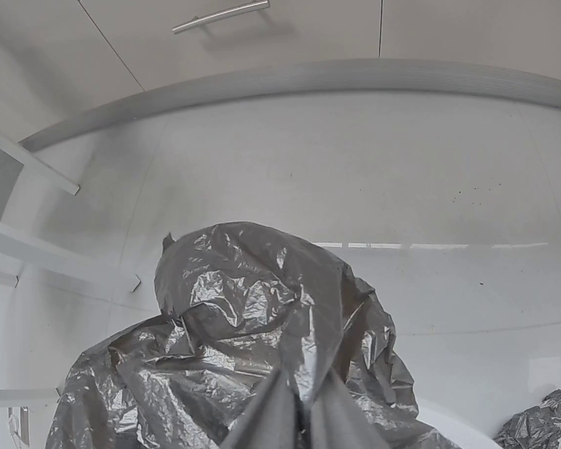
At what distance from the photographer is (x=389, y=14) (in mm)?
277

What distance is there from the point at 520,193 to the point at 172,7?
0.632 meters

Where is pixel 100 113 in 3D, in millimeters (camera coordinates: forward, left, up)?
(601, 512, 309)

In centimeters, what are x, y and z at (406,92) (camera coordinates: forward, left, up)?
(44.8, -25.3, 26.9)

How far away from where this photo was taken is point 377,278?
335mm

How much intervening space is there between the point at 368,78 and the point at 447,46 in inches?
6.60

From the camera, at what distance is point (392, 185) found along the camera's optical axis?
381 millimetres

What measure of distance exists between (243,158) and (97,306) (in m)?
0.406

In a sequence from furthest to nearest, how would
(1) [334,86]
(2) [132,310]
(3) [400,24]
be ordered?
(1) [334,86]
(2) [132,310]
(3) [400,24]

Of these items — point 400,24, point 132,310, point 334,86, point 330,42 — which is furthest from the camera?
point 334,86

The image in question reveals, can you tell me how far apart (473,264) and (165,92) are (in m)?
0.690

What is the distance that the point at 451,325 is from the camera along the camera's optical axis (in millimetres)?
286

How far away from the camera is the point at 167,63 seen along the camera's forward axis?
398 millimetres

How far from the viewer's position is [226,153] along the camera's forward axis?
485 millimetres

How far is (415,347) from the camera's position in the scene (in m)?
0.288

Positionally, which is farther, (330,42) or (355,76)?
(355,76)

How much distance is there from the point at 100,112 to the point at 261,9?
0.558 m

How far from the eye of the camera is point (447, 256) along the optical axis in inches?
12.62

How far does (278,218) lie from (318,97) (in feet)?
0.907

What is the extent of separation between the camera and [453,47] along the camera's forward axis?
0.294 metres

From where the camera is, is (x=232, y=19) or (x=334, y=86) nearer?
(x=232, y=19)

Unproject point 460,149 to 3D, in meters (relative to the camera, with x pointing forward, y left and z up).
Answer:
(0.376, -0.315, 0.132)
